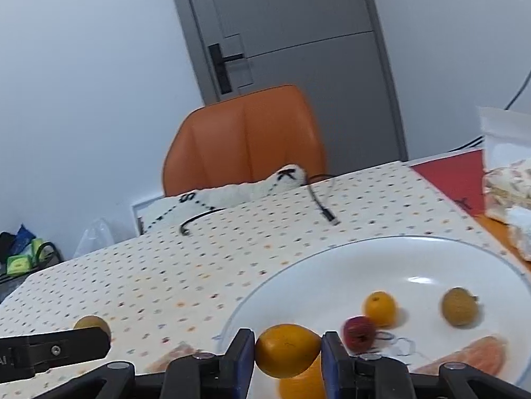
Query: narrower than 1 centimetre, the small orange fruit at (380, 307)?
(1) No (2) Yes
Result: 1
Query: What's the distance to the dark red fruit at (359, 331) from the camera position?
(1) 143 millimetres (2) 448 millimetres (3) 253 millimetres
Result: 3
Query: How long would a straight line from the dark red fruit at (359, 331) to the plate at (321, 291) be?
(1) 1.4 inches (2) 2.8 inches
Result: 2
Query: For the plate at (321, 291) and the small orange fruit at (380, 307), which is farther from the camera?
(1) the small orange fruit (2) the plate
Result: 2
